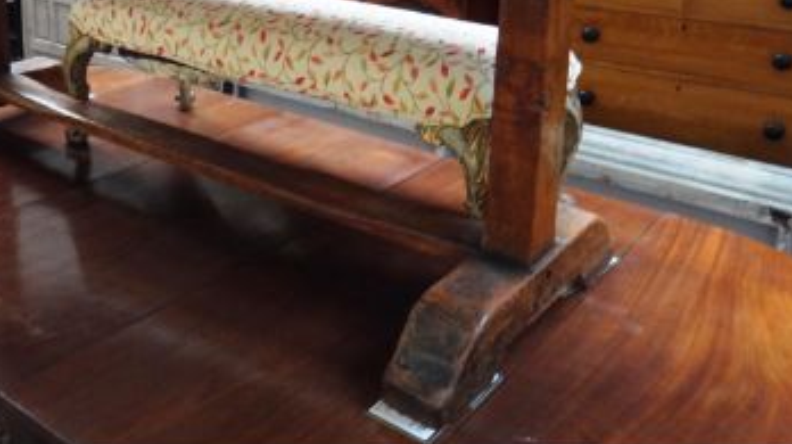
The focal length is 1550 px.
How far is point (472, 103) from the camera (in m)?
2.688
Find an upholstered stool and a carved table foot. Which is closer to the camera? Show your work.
Upholstered stool: pixel (310, 58), depth ~ 291.7 cm
Carved table foot: pixel (481, 326), depth ~ 244.4 cm
Comparison: 244.4 < 291.7
Closer: carved table foot
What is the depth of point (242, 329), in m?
2.645
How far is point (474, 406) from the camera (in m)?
2.423
